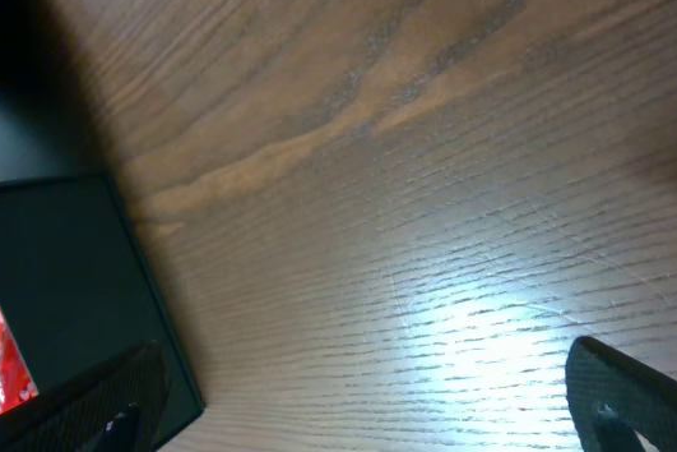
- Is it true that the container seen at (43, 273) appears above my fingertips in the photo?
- Yes.
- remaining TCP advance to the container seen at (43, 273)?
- 0.128 m.
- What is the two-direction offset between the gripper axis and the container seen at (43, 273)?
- Left 0.182 m; down 0.054 m.
